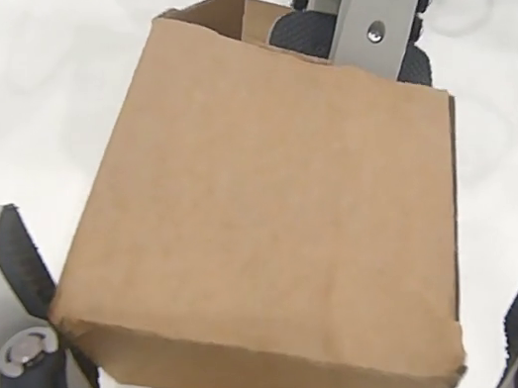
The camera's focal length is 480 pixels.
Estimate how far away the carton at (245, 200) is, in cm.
10.4
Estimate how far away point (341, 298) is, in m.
0.095
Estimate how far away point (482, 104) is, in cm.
24.6
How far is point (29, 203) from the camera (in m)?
0.174
